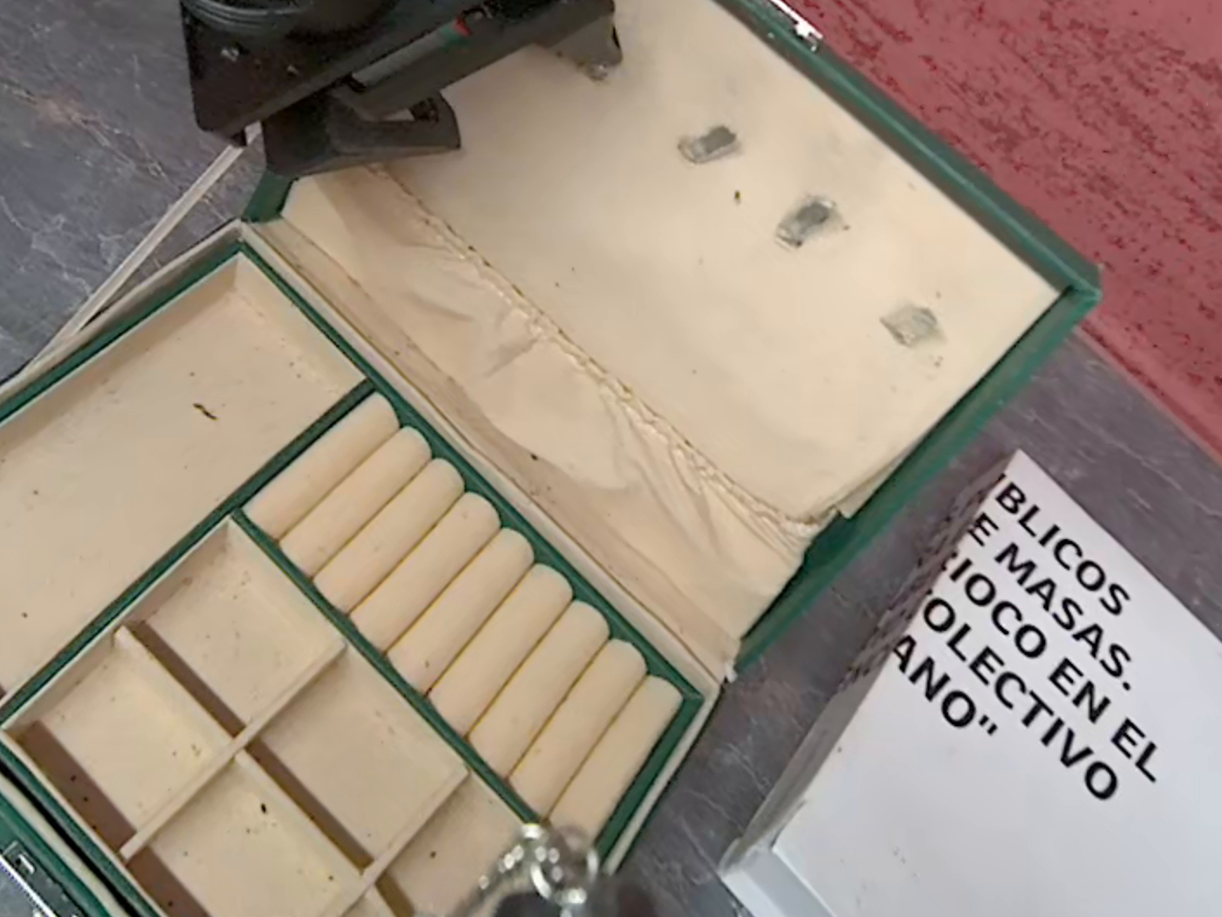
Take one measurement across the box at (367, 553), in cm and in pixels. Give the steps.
Real size: about 30.3 cm
Opposite edges: (4, 867), (889, 104)
Size in pixels = sqrt((889 - 4)^2 + (867 - 104)^2) = 1169 px
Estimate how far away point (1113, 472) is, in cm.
60.1
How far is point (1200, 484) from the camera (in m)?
0.618
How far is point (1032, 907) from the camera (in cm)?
40.4
